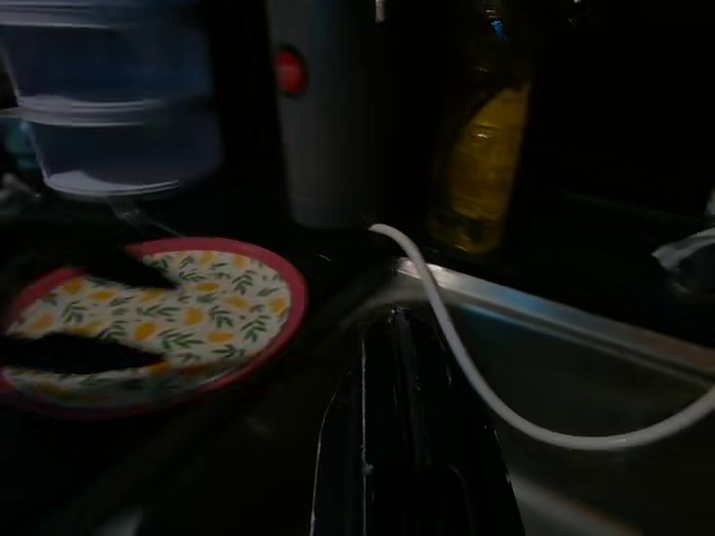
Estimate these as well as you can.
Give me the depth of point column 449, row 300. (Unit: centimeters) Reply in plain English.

I'd estimate 43.5 centimetres.

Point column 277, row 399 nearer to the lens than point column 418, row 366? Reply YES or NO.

NO

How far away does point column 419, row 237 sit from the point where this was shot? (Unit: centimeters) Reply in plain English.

I'd estimate 48.1 centimetres.

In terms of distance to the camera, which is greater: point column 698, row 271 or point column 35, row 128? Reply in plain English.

Point column 35, row 128 is the more distant one.

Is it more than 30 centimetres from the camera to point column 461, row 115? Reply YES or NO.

YES

